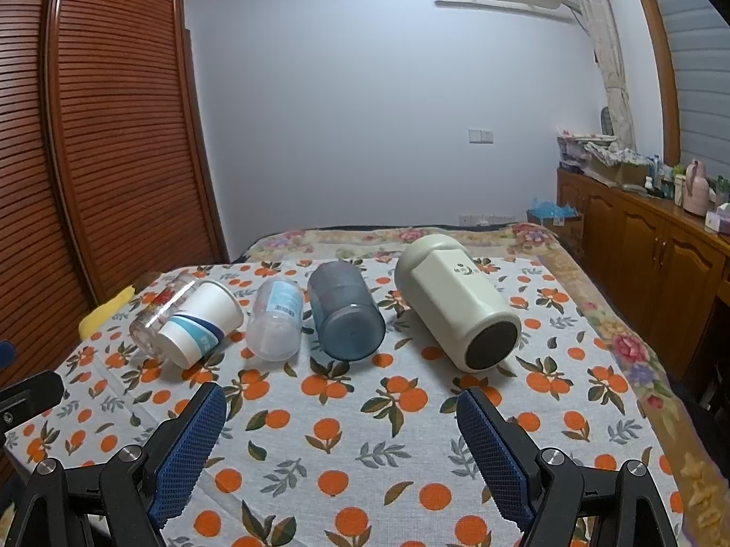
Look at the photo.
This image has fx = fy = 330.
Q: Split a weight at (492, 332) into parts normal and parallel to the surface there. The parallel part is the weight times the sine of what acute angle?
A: 86°
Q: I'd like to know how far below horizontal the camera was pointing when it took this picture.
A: 26°
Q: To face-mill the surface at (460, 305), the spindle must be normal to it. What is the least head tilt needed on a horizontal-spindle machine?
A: 54°
